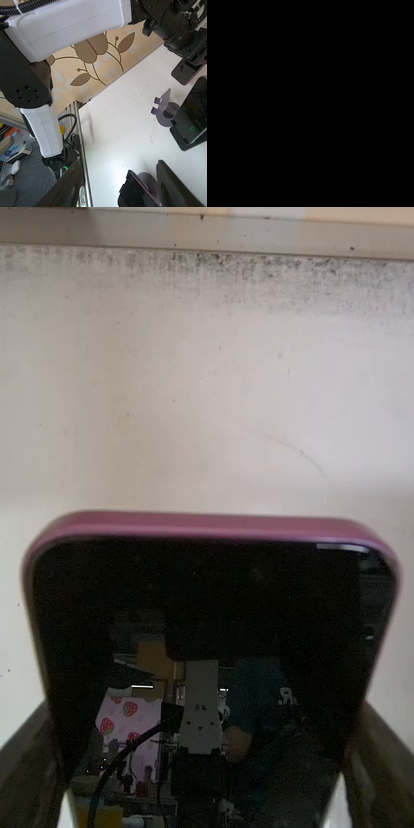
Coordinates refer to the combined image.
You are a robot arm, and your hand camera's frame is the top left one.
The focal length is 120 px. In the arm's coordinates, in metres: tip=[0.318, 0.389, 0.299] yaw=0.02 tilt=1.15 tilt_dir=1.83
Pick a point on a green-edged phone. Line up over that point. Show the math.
Green-edged phone: at (200, 111)
Going straight down, the gripper lands at: (167, 184)
Gap right in the image ≈ 0.105 m
Gap up in the image ≈ 0.112 m
Image right, in the arm's axes = (cos(yaw), sin(yaw)) = (cos(0.02), sin(0.02)) = (1.000, 0.020)
Image up, in the arm's axes = (-sin(yaw), cos(yaw)) = (-0.020, 1.000)
Move = gap right × image right + gap up × image up = 0.105 × (1.000, 0.020) + 0.112 × (-0.020, 1.000) = (0.103, 0.114) m
Goal = tip + move = (0.318, 0.389) + (0.103, 0.114) = (0.421, 0.503) m
Distance to move = √(0.103² + 0.114²) = 0.154 m
Already lined up (within 0.02 m)? 0.154 ≥ 0.02, so no
